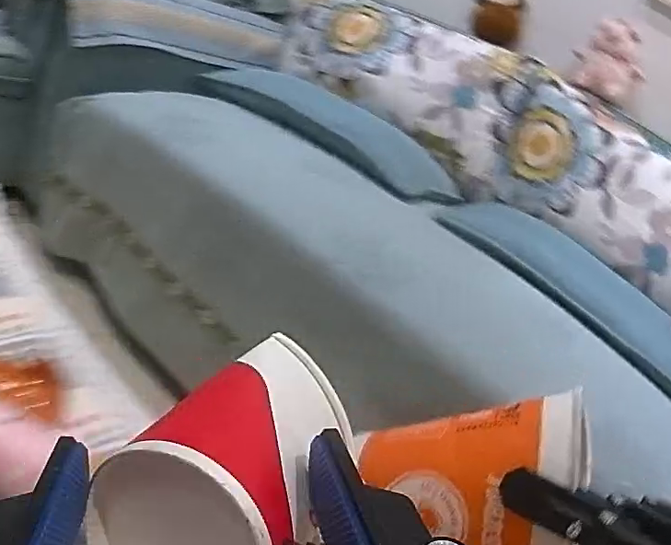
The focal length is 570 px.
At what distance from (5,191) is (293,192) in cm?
92.2

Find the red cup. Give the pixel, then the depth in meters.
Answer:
[202, 510], 0.104 meters

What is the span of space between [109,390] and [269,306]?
1.516 feet

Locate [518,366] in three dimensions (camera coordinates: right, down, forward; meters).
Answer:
(0.253, 0.122, 0.738)

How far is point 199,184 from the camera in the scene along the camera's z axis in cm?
90.9

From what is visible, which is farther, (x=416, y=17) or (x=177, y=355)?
(x=416, y=17)

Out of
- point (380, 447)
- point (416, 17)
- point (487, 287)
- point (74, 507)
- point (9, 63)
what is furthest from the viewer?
point (416, 17)

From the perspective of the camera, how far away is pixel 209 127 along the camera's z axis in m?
1.083

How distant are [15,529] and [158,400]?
949mm

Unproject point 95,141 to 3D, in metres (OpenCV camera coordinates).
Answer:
(-0.478, -0.276, 1.062)

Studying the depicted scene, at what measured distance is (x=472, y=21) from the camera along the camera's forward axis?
4.851 feet

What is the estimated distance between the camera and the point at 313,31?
4.802 feet

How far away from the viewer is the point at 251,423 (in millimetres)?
121

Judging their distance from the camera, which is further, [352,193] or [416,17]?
[416,17]

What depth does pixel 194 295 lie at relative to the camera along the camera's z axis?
935 mm

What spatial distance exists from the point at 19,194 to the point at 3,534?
153.8cm

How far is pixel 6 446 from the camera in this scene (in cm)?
24.5

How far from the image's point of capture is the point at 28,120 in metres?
1.231
